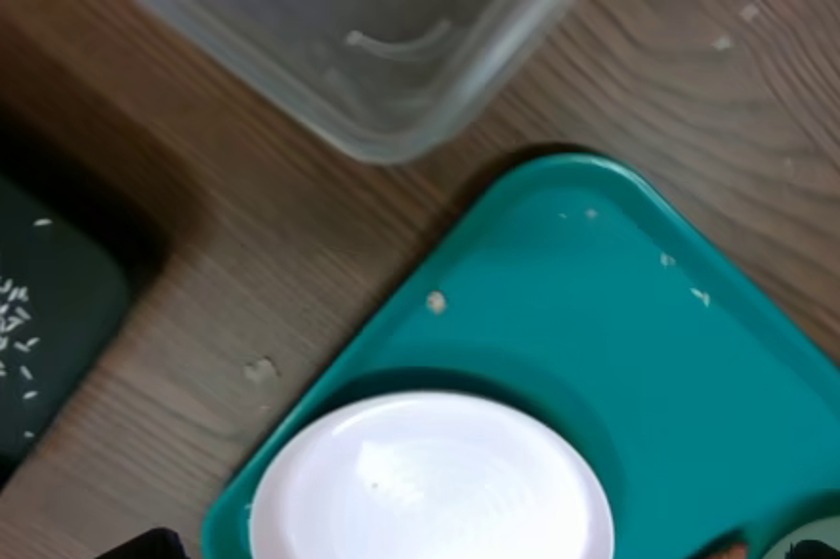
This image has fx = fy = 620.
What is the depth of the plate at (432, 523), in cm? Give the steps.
Physical span ≈ 18.5 cm
Edges: (251, 534), (611, 534)
Span in the image = 611 - 251 = 360 px
Depth = focal length * physical span / span in the image = 620 * 18.5 / 360 = 31.9 cm
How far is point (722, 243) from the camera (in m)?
0.283
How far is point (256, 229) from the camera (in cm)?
27.6
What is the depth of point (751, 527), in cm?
34.2
